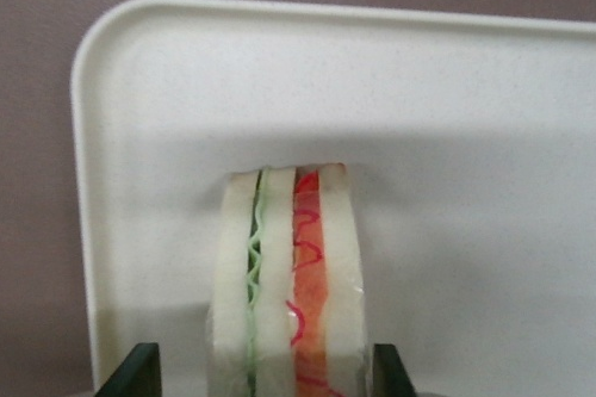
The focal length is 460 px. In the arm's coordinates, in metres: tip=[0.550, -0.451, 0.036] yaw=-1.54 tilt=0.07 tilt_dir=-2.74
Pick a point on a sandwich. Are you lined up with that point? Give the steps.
Sandwich: at (290, 324)
Spot straight below the gripper: (269, 358)
Error right in the image: about 0.008 m
Error up in the image: about 0.020 m
Image right, in the arm's axes = (cos(yaw), sin(yaw)) = (cos(-1.54), sin(-1.54)) = (0.031, -1.000)
Image up, in the arm's axes = (-sin(yaw), cos(yaw)) = (1.000, 0.031)
Move = error right * image right + error up * image up = 0.008 * (0.031, -1.000) + 0.020 * (1.000, 0.031) = (0.020, -0.007) m
Goal = tip + move = (0.550, -0.451) + (0.020, -0.007) = (0.570, -0.458) m
Length of the move = sqrt(0.020^2 + (-0.007)^2) = 0.021 m
Lined up (within 0.02 m)? 0.021 >= 0.02, so no
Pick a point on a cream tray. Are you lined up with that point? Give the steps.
Cream tray: at (514, 132)
Spot straight below the gripper: (269, 358)
Error right in the image: about 0.098 m
Error up in the image: about 0.076 m
Image right, in the arm's axes = (cos(yaw), sin(yaw)) = (cos(-1.54), sin(-1.54)) = (0.031, -1.000)
Image up, in the arm's axes = (-sin(yaw), cos(yaw)) = (1.000, 0.031)
Move = error right * image right + error up * image up = 0.098 * (0.031, -1.000) + 0.076 * (1.000, 0.031) = (0.079, -0.096) m
Goal = tip + move = (0.550, -0.451) + (0.079, -0.096) = (0.629, -0.547) m
Length of the move = sqrt(0.079^2 + (-0.096)^2) = 0.124 m
Lined up (within 0.02 m)? 0.124 >= 0.02, so no
